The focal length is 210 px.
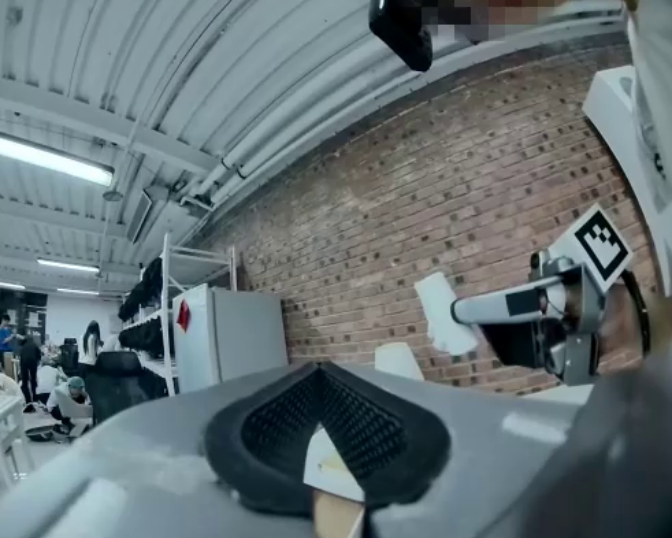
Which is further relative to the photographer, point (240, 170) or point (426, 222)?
point (240, 170)

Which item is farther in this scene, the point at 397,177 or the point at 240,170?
the point at 240,170

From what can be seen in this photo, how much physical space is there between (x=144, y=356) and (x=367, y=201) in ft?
7.877

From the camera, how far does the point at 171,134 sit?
1224 millimetres

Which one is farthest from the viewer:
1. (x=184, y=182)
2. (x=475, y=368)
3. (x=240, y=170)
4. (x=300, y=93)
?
(x=184, y=182)

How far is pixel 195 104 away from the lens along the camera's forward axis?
1073 millimetres

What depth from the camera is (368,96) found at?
104.8 cm

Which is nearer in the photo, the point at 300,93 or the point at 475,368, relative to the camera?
the point at 475,368

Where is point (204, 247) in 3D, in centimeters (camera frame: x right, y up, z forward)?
(-153.2, 24.4, 211.9)

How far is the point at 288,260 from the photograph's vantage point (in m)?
1.425

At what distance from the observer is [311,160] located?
1.414 metres

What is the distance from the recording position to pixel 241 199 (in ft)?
5.983

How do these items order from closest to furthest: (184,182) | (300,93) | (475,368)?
(475,368)
(300,93)
(184,182)

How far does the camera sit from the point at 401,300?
1.030 m

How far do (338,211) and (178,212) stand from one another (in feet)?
5.807

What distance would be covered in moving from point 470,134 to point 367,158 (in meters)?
0.602

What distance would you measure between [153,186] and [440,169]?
8.131 ft

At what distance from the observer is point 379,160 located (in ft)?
3.744

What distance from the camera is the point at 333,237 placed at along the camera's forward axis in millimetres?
1260

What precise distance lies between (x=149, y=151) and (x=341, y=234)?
165.6cm

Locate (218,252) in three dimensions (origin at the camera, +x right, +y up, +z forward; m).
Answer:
(-1.226, 0.162, 1.943)

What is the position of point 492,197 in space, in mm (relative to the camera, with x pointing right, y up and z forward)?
(746, 322, 841)

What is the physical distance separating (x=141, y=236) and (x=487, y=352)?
11.611 feet
